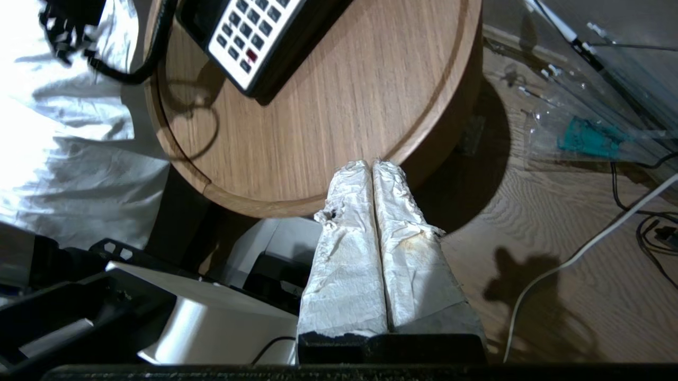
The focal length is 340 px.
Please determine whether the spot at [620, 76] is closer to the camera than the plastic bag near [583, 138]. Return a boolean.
True

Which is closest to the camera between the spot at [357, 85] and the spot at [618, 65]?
spot at [357, 85]

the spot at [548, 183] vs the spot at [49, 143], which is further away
spot at [548, 183]

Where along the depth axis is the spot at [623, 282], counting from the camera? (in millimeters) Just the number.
722

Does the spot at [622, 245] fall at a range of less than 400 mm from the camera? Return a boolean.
False

